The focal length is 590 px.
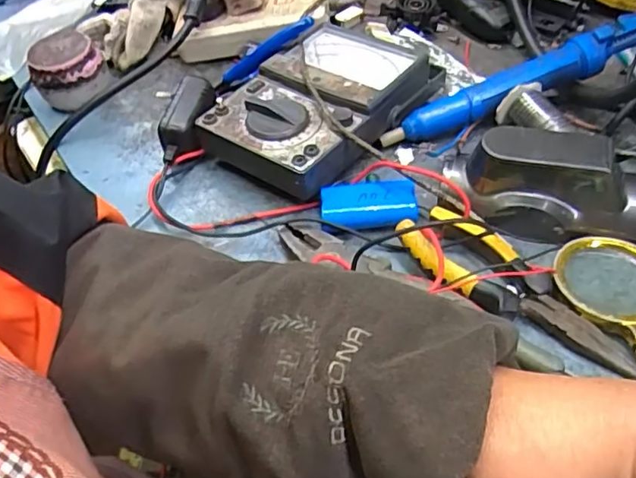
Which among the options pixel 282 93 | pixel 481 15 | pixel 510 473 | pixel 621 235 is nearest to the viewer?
pixel 510 473

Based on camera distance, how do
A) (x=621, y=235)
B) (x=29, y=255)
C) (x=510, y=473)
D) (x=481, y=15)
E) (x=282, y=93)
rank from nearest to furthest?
(x=510, y=473) < (x=29, y=255) < (x=621, y=235) < (x=282, y=93) < (x=481, y=15)

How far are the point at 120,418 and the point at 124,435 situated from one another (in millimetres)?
12

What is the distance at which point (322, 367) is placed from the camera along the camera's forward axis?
0.238 m

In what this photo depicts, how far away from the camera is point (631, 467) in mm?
203

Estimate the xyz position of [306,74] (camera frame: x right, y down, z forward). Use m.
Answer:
(-0.009, -0.131, 0.464)

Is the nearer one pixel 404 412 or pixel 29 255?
pixel 404 412

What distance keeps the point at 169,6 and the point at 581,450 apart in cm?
53.0

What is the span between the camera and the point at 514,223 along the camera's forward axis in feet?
1.296

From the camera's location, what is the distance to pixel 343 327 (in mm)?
246

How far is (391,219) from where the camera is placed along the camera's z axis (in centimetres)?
40.2

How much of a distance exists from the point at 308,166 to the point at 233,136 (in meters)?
0.069

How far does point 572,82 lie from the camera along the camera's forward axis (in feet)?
1.535

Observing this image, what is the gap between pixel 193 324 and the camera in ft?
0.882

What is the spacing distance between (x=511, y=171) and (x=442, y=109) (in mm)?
108

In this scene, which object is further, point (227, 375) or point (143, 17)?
point (143, 17)

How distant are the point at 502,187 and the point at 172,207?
0.239m

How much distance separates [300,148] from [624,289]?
22.9 cm

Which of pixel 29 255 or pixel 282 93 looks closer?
pixel 29 255

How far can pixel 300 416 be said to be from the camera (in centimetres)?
24.2

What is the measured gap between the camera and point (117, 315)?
289 millimetres

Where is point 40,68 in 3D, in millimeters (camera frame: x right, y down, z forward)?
(-238, -147, 511)

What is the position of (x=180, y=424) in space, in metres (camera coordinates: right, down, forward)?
(-0.063, 0.085, 0.278)
